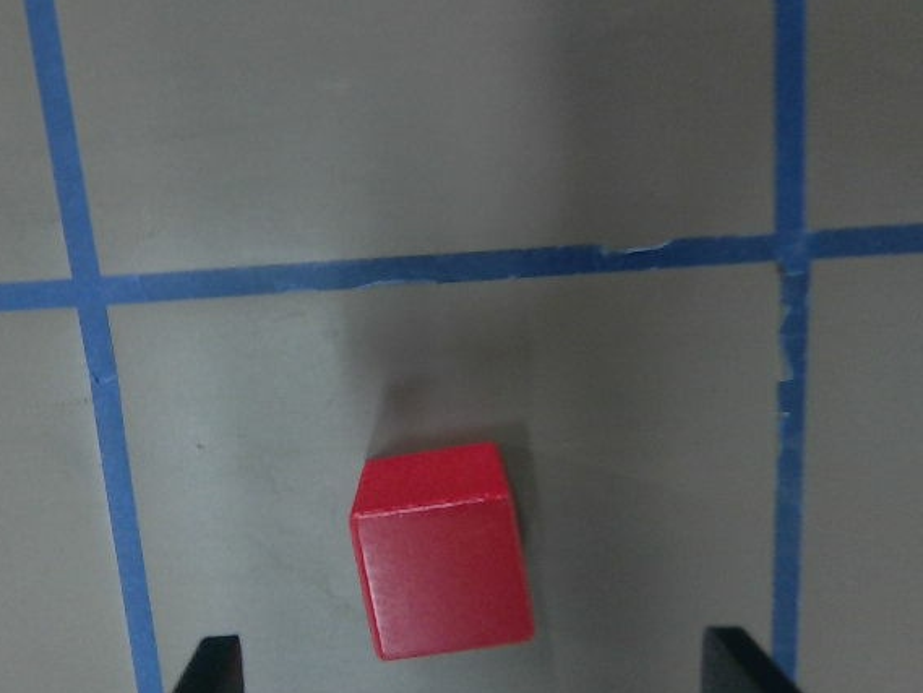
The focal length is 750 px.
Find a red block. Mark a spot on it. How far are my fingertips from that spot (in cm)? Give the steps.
Where the fingertips would meet: pixel (466, 647), depth ≈ 16.0 cm
Red block: pixel (438, 549), depth ≈ 21.8 cm
Forward = object depth - fingertip depth = 21.8 - 16.0 = 5.8 cm
Right of the fingertips ≈ -0.4 cm
Down from the fingertips ≈ -0.8 cm
Straight-line distance = sqrt(forward^2 + right^2 + down^2) = sqrt(5.8^2 + (-0.4)^2 + (-0.8)^2) = 5.9 cm
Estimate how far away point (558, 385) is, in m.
0.26
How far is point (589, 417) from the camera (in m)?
0.26
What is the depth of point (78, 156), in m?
0.25
